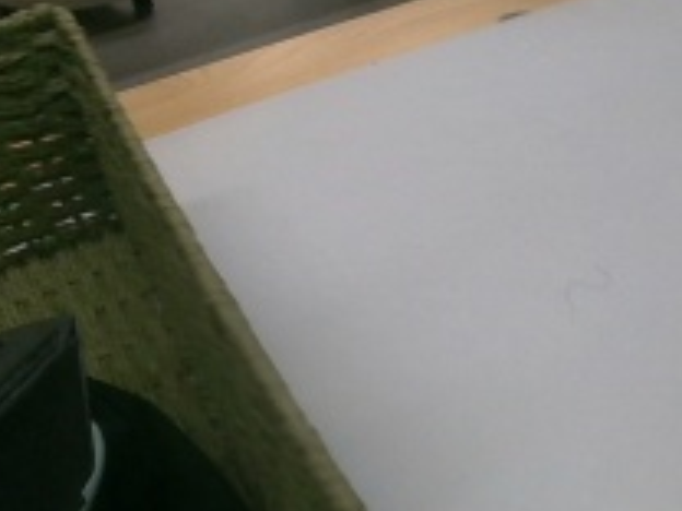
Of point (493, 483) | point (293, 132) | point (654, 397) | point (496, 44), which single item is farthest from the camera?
point (496, 44)

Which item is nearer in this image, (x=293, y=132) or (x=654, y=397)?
(x=654, y=397)

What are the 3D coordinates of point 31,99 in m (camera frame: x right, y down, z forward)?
(-0.138, -0.069, 0.317)

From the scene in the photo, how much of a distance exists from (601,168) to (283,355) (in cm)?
21.3

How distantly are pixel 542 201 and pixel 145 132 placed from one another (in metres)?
0.26

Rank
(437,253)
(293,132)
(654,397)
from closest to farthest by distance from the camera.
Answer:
(654,397) < (437,253) < (293,132)

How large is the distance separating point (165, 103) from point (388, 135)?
6.71 inches

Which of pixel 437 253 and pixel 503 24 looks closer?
pixel 437 253

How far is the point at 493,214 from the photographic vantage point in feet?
1.25

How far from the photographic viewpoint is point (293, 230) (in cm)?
37.7

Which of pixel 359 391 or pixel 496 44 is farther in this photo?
pixel 496 44

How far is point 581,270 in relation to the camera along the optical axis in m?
0.35

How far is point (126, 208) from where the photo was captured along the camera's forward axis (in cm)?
31.1

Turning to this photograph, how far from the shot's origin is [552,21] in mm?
523

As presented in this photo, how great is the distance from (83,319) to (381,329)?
0.457 ft

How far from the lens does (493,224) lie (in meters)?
0.37

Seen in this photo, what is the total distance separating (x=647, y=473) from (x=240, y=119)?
1.002ft

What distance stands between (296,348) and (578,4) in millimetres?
371

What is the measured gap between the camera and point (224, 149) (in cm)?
43.1

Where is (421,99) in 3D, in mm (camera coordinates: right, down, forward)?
(50, -98, 458)

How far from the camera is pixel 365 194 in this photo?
1.296ft

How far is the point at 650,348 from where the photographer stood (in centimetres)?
31.4

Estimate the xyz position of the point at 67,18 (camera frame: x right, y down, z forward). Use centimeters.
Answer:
(-11.3, -9.8, 29.7)
